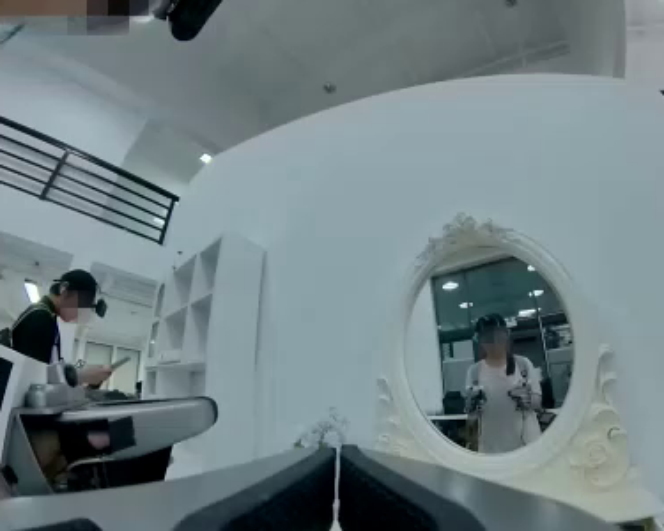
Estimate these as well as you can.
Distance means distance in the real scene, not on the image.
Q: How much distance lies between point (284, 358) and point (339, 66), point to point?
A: approximately 456.1 cm
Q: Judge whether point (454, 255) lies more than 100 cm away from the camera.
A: no
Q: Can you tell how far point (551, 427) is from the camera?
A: approximately 42.9 cm
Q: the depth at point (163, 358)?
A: approximately 134.7 cm
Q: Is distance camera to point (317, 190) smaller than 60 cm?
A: no
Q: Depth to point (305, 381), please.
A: approximately 95.2 cm
